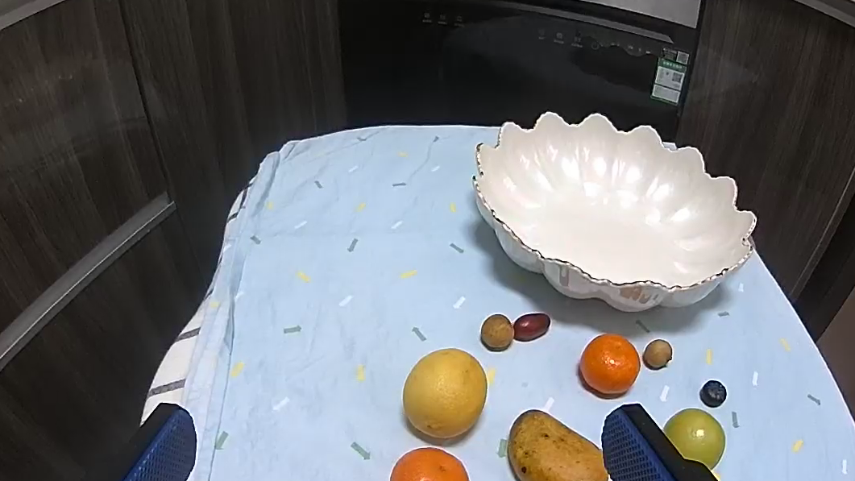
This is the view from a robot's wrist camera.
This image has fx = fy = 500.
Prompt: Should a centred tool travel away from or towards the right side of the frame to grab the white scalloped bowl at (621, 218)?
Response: Towards

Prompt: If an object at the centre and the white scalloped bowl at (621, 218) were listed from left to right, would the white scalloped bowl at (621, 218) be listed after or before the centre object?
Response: After

